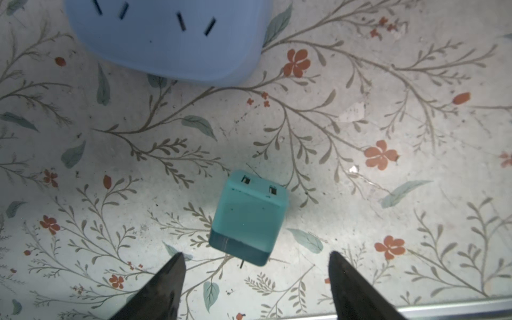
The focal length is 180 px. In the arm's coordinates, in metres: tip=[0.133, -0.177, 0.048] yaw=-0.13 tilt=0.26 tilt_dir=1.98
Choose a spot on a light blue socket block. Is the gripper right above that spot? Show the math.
Light blue socket block: at (251, 210)
Where the gripper would land: (258, 243)
Offset right in the image ≈ -0.004 m
Offset up in the image ≈ 0.020 m
Image right, in the arm's axes = (cos(yaw), sin(yaw)) = (cos(-0.13), sin(-0.13)) = (0.992, -0.130)
Image up, in the arm's axes = (-sin(yaw), cos(yaw)) = (0.130, 0.992)
Move = offset right × image right + offset up × image up = -0.004 × (0.992, -0.130) + 0.020 × (0.130, 0.992) = (-0.001, 0.020) m
Goal = tip + move = (0.133, -0.177) + (-0.001, 0.020) = (0.132, -0.157) m
Distance to move = √((-0.001)² + 0.020²) = 0.02002 m
Lined up (within 0.02 m)? 0.02002 ≥ 0.02, so no
